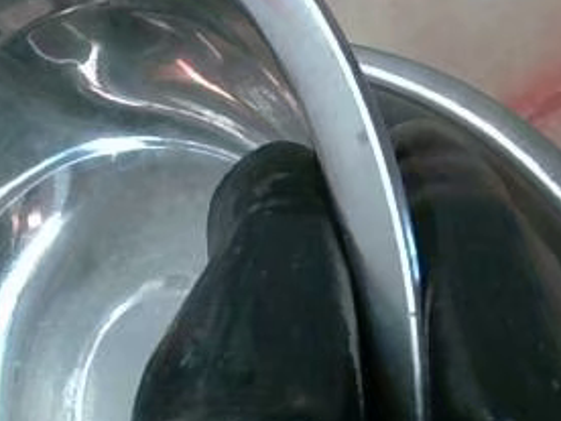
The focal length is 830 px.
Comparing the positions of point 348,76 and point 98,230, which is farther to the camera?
point 98,230

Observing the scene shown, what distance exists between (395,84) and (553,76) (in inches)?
2.14

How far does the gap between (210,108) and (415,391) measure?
0.243ft

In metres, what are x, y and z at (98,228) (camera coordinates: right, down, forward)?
(-0.031, 0.003, 0.142)

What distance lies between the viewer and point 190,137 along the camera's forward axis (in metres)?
0.13

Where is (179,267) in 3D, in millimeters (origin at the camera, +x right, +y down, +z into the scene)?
(-16, 9, 133)

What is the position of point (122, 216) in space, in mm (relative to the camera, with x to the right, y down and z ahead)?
(-26, 1, 140)

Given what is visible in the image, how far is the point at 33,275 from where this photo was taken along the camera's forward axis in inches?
5.84

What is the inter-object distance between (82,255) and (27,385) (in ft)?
0.08

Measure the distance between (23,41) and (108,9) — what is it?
2.1cm

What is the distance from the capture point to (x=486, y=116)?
11.5 cm

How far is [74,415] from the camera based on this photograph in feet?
0.46

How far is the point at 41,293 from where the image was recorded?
0.15 meters

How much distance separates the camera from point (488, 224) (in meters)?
0.06

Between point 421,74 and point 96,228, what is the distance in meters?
0.06

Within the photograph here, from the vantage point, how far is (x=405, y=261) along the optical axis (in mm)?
63

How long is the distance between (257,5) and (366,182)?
22 millimetres

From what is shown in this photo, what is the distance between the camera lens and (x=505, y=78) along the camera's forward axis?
0.17m

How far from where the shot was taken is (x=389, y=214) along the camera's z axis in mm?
65

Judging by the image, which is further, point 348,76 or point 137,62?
point 137,62
